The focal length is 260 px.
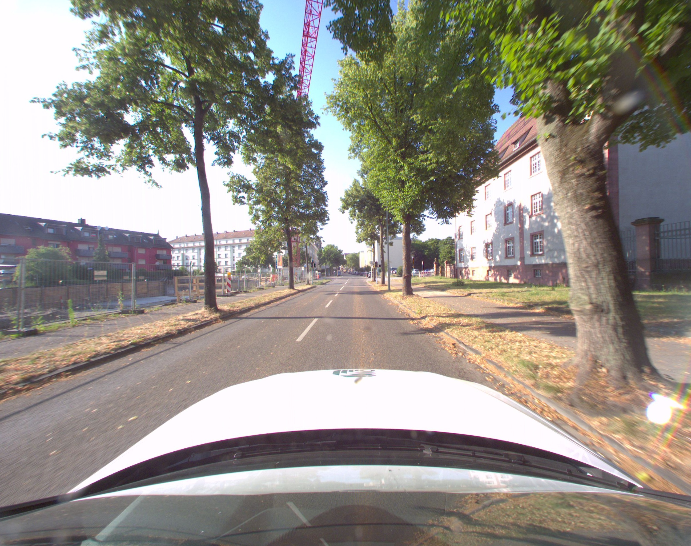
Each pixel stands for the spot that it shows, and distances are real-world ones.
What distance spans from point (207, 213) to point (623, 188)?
22.4 metres

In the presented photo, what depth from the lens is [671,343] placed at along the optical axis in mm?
4731

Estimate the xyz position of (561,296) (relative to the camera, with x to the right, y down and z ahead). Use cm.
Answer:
(877, 103, 1074)

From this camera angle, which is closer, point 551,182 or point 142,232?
point 551,182

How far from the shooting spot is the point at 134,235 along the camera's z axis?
69.3 meters

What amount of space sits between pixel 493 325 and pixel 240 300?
12543 millimetres

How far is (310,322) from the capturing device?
8.12 meters

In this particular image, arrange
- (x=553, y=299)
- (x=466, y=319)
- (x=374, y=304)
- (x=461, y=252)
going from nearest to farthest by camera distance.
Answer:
(x=466, y=319), (x=553, y=299), (x=374, y=304), (x=461, y=252)

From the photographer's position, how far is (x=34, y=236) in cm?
4804

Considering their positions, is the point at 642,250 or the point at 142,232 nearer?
the point at 642,250

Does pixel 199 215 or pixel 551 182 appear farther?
pixel 199 215

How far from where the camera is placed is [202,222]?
31.5 ft

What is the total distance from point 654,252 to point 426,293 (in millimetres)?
11495

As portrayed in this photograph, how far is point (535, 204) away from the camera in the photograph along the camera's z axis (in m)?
21.8

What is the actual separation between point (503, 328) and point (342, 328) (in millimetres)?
3989

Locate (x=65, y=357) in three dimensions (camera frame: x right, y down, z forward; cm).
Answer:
(-528, 157, 480)

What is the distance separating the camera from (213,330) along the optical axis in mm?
7572

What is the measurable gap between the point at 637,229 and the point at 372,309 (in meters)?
15.2

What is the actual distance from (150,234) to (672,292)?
9643 centimetres

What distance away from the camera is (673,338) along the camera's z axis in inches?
198

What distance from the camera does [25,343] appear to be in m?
5.92

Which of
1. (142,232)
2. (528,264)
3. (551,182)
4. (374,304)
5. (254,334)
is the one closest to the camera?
(551,182)

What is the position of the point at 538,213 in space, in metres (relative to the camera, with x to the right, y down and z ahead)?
(15.43, -4.71, 21.22)
